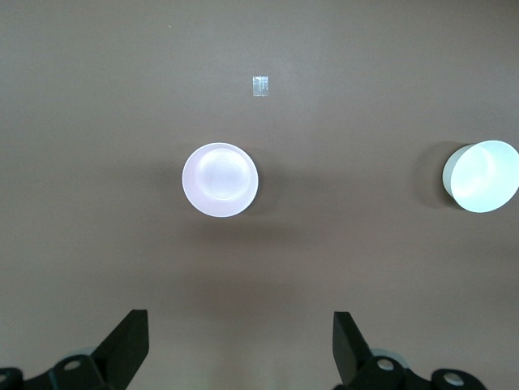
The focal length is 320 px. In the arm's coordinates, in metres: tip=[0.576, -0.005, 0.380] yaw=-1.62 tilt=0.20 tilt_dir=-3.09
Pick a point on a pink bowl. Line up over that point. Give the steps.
Pink bowl: pixel (220, 179)
Spot straight below the gripper: (250, 172)
Error right in the picture ≈ -0.052 m
Error up in the picture ≈ -0.014 m
Picture right, in the arm's axes = (cos(yaw), sin(yaw)) = (cos(-1.62), sin(-1.62)) = (-0.049, -0.999)
Picture up, in the arm's axes = (-sin(yaw), cos(yaw)) = (0.999, -0.049)
Move = error right · picture right + error up · picture up = -0.052 · (-0.049, -0.999) + (-0.014) · (0.999, -0.049) = (-0.011, 0.053) m
New position = tip + move = (0.576, -0.005) + (-0.011, 0.053) = (0.565, 0.048) m
Distance to move = √((-0.011)² + 0.053²) = 0.054 m
Lined up before the move (within 0.02 m)? 0.054 ≥ 0.02, so no
